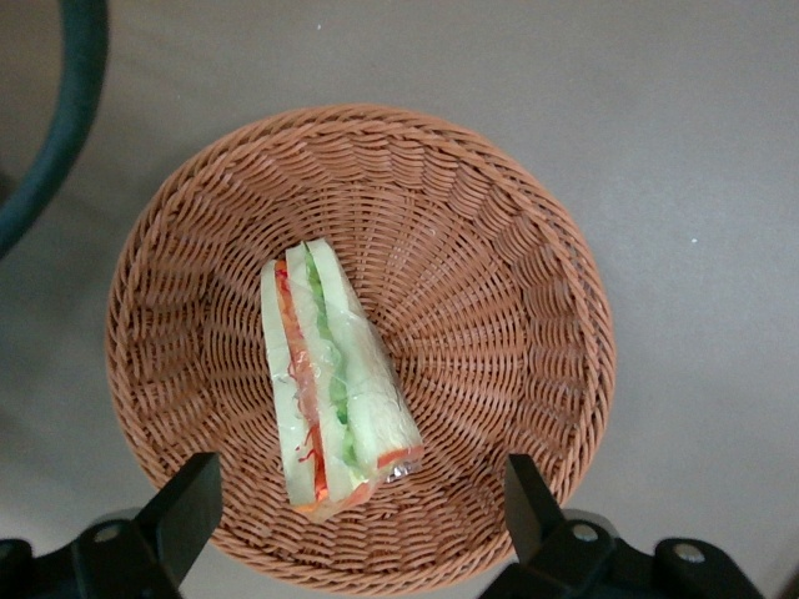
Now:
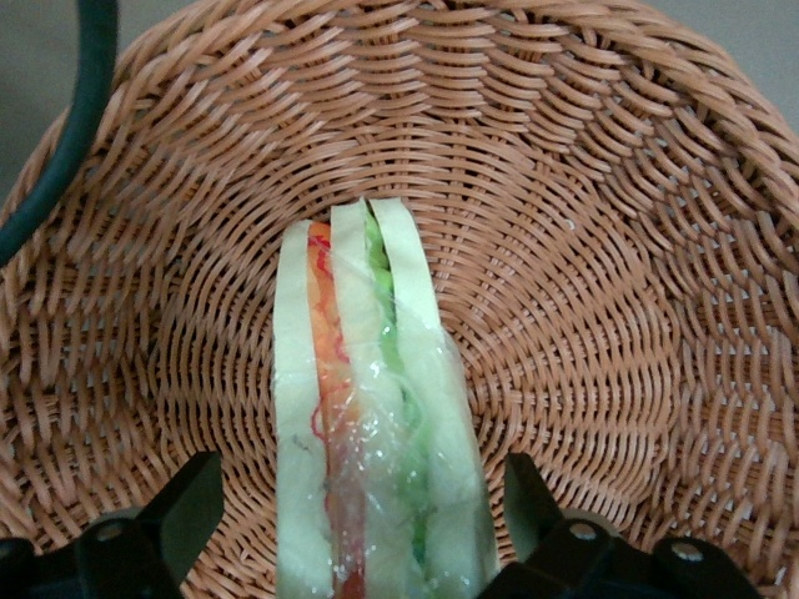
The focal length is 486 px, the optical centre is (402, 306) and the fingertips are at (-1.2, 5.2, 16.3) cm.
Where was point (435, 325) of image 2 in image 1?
[346, 310]
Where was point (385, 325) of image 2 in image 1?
[319, 315]
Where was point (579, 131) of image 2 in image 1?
[423, 178]
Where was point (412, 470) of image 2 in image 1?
[337, 384]
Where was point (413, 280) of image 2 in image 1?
[334, 287]
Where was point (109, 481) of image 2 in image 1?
[191, 430]
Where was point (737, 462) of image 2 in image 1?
[557, 361]
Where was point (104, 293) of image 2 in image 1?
[168, 322]
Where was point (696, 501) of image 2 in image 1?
[543, 390]
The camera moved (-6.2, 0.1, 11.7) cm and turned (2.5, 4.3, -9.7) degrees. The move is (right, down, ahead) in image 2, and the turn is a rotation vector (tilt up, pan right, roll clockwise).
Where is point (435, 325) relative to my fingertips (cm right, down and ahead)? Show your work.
Match in image 1: (346, 310)
Lens distortion: small
Corrected for the turn = (346, 310) rotated by (-2.5, -4.3, 9.7) degrees = (307, 319)
Parallax in x = 307 - 435 = -128 px
Pixels from centre = 307 - 402 = -95 px
Depth = (focal length * move right - pixels from centre * move ahead) / parallax = (486 * (-6.2) - (-95) * 11.7) / (-128) = (-3013.2 - (-1111.5)) / (-128) = -1901.7 / (-128) = 14.9 cm
Right of the camera = (x - centre x) * depth / focal length = (435 - 402) * 14.9 / 486 = 1.0 cm
Down from the camera = (y - centre y) * depth / focal length = (325 - 306) * 14.9 / 486 = 0.6 cm
From the fingertips = (right, down, depth) - fingertips = (1.0, 0.6, 14.9) - (-1.2, 5.2, 16.3) = (2.2, -4.6, -1.4) cm
Between the fingers? no
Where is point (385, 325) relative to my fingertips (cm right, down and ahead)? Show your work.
Match in image 1: (319, 315)
Lens distortion: small
Corrected for the turn = (319, 315) rotated by (-2.5, -4.3, 9.7) degrees = (279, 319)
Parallax in x = 279 - 385 = -106 px
Pixels from centre = 279 - 402 = -123 px
Depth = (focal length * move right - pixels from centre * move ahead) / parallax = (486 * (-6.2) - (-123) * 11.7) / (-106) = (-3013.2 - (-1439.1)) / (-106) = -1574.1 / (-106) = 14.8 cm
Right of the camera = (x - centre x) * depth / focal length = (385 - 402) * 14.8 / 486 = -0.5 cm
Down from the camera = (y - centre y) * depth / focal length = (325 - 306) * 14.8 / 486 = 0.6 cm
From the fingertips = (right, down, depth) - fingertips = (-0.5, 0.6, 14.8) - (-1.2, 5.2, 16.3) = (0.7, -4.6, -1.5) cm
Between the fingers? no
